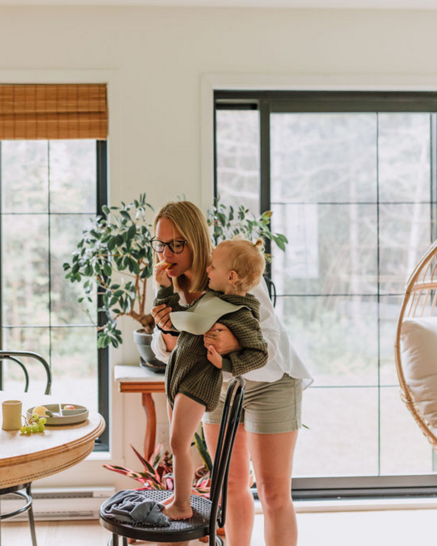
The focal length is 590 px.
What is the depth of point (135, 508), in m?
1.658
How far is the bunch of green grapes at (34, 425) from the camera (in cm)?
175.4
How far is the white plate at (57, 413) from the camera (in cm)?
185.5
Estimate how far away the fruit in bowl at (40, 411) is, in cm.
184.1
